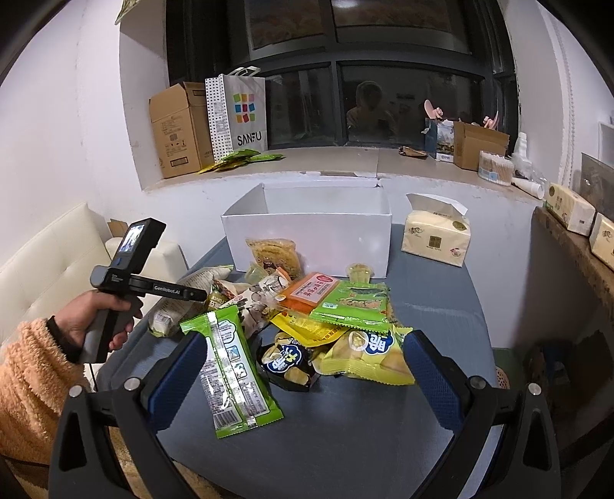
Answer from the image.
(1) Please give distance of the spot at pixel (368,403) from the spot at pixel (215,219). Measure in cm. Round it. Digits only.
Solution: 72
(2) Depth to the spot at pixel (215,219), please. Measure in cm. Round it. Digits only.
Solution: 76
(3) The spot at pixel (139,194) and the spot at pixel (210,294): which is further from the camera?
Solution: spot at pixel (139,194)
(4) What's the camera's distance to the spot at pixel (197,438) in cm? Round it. Digits only.
Solution: 19
(5) I want to know how far the spot at pixel (104,323) is from the spot at pixel (197,438). Measure in cm. Round it. Digits only.
Solution: 18
(6) What's the depth of the spot at pixel (368,403) in this frame in cm? Round it. Digits only.
Solution: 22
(7) Distance from camera to the spot at pixel (104,323): does it exceed 50 centimeters?
Solution: no
(8) dist the spot at pixel (139,194) to the spot at pixel (210,294) in cm? Round it. Digits only.
Solution: 83
